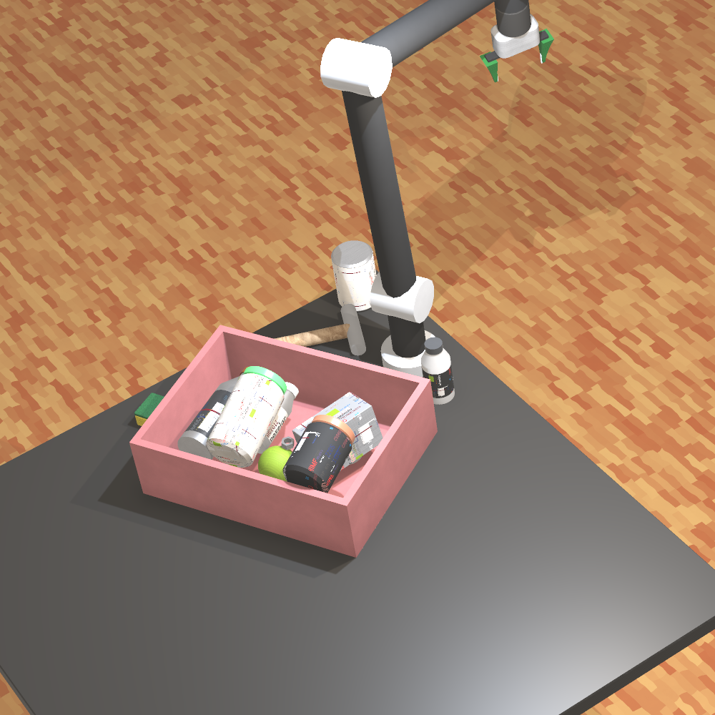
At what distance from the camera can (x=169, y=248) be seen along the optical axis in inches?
209.06

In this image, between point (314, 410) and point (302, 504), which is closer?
point (302, 504)

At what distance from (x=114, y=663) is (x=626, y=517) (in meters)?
0.83

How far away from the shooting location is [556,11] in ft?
19.22

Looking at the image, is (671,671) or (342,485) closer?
(342,485)

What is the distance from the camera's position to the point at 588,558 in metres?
3.34

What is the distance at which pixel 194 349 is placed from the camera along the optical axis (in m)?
5.02

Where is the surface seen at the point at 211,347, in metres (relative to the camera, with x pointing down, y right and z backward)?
(-0.016, -0.246, -3.635)

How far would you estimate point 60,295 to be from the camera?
522.8 cm

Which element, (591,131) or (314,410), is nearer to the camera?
(314,410)

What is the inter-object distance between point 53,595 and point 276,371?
550 millimetres

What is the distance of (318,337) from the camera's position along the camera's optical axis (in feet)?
12.36

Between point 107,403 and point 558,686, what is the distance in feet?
6.55

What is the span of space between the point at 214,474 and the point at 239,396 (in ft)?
0.44

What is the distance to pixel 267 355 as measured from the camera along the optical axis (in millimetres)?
3645

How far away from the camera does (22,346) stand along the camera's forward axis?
5.11 m

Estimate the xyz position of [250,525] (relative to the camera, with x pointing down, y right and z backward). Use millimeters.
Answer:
(273, -173, -3482)
